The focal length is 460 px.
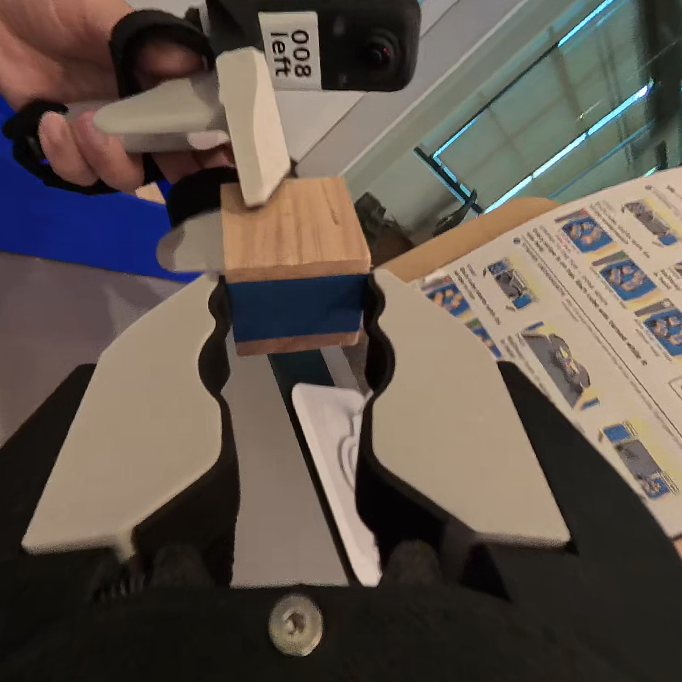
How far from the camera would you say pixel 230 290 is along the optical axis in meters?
0.119

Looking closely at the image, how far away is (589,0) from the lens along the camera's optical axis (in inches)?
140.91

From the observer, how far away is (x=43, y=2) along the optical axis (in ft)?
0.531

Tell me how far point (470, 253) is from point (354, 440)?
0.848 feet

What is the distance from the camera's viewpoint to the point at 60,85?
7.56 inches

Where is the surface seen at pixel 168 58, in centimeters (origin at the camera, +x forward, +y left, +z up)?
(15.5, 6.3, 10.3)

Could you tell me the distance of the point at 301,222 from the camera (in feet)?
0.408

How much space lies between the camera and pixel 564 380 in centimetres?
42.1

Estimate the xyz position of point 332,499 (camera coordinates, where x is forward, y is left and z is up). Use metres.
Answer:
(0.491, 0.012, -0.159)

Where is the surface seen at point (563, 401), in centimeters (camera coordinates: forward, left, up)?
(41.6, -18.5, -4.9)

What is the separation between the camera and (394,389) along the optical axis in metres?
0.090

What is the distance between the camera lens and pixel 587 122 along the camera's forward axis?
4.903 m

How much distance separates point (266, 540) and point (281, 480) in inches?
2.49

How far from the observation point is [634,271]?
0.444 m
